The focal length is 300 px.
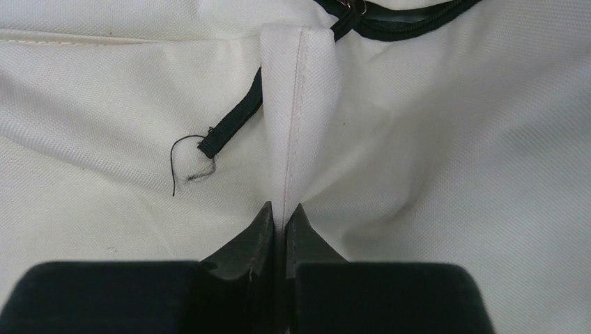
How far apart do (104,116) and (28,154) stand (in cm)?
4.1

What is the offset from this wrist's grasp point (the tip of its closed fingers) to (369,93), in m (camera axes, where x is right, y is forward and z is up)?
(0.043, 0.003, 0.058)

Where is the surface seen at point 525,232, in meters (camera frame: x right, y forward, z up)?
(0.094, 0.123, -0.026)

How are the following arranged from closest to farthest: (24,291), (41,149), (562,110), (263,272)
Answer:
(24,291) → (263,272) → (562,110) → (41,149)

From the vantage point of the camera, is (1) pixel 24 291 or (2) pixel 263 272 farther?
(2) pixel 263 272

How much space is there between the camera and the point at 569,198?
11.9 centimetres

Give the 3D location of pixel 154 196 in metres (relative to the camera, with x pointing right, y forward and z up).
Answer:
(-0.069, 0.143, -0.012)

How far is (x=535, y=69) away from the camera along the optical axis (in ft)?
0.390

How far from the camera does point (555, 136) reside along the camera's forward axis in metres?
0.115

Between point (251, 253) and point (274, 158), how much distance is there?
49 millimetres

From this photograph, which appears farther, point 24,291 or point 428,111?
point 428,111

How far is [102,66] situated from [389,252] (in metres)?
0.157

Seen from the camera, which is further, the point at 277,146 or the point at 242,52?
the point at 242,52

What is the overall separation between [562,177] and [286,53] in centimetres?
12.0

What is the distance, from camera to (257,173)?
0.143 metres

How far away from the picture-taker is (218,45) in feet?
0.477

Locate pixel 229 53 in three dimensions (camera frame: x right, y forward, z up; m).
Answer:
(-0.033, 0.146, 0.057)

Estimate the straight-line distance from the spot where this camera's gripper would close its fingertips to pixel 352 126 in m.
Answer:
0.053

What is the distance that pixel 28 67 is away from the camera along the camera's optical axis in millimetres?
133

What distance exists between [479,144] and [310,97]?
0.241 feet

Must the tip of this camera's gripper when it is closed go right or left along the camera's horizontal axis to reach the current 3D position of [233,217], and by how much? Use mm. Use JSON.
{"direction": "left", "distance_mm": 24}

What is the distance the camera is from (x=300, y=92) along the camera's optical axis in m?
0.117

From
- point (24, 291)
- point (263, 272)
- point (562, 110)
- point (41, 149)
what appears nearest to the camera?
point (24, 291)

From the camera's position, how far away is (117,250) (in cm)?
14.3

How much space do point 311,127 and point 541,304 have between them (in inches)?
4.91

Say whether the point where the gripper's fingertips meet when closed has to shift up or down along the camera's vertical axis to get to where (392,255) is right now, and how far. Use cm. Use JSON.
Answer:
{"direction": "down", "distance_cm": 2.0}

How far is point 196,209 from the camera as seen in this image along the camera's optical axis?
0.144 metres
